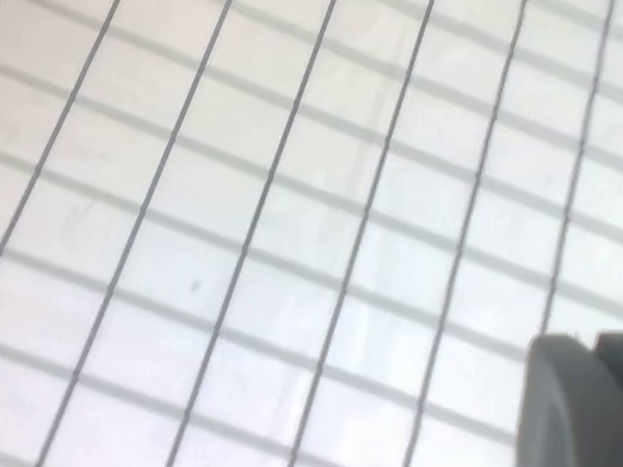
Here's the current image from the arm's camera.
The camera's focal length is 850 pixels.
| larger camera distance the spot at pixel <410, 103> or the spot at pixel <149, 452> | spot at pixel <410, 103> |
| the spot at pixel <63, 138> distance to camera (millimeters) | 382 |
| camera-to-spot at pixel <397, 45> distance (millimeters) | 437 |
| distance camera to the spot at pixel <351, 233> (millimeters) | 400 |
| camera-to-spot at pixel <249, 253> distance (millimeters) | 386 |
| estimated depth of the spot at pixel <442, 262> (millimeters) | 406 |
